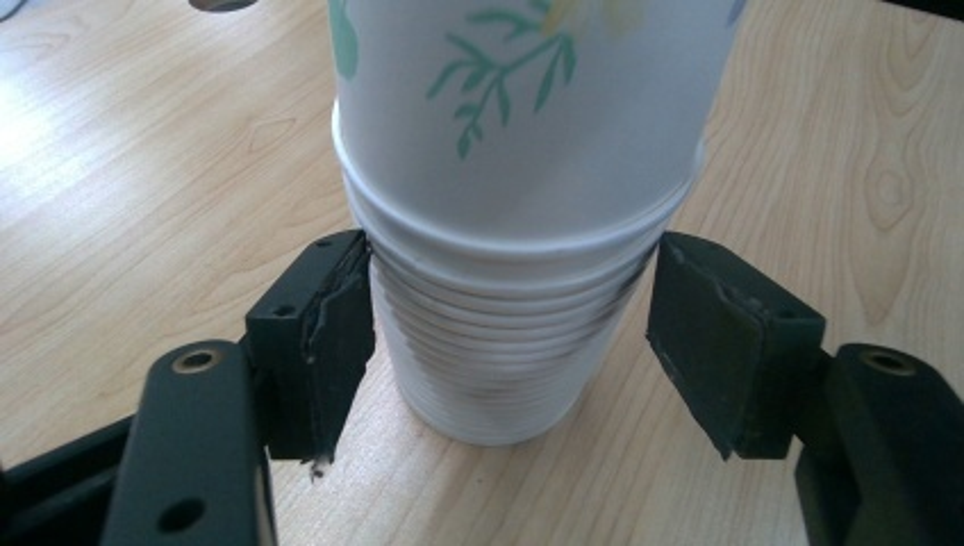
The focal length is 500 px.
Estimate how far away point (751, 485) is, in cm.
16.2
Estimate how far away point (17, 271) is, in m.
0.200
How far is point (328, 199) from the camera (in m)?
0.227
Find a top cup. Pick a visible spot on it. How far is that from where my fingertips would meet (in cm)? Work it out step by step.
Where the fingertips would meet: pixel (525, 281), depth ≈ 11.2 cm
Top cup: pixel (526, 105), depth ≈ 5.9 cm
Forward = object depth - fingertip depth = 5.9 - 11.2 = -5.3 cm
Right of the fingertips ≈ -0.5 cm
Down from the fingertips ≈ -2.2 cm
Distance = sqrt(forward^2 + right^2 + down^2) = sqrt((-5.3)^2 + (-0.5)^2 + (-2.2)^2) = 5.8 cm
